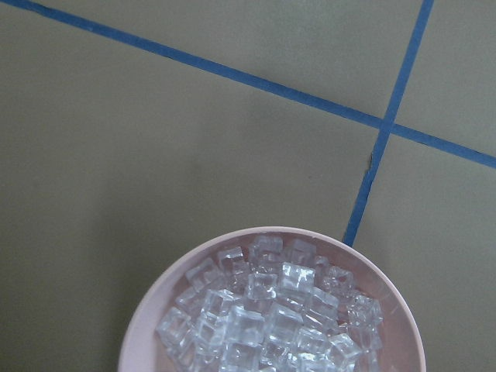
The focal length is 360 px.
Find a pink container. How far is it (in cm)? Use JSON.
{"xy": [142, 352], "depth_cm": 26.1}
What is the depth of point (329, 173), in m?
0.336
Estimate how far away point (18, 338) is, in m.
0.331
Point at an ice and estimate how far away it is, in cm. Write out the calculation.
Pixel: (245, 323)
Edge pixels: (227, 322), (262, 329)
Apparent size = sqrt((262 - 227)^2 + (329 - 322)^2) = 36 px
True size ≈ 2.7 cm
Distance = focal length * true size / apparent size = 360 * 2.7 / 36 = 27.0 cm
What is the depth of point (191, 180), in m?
0.334
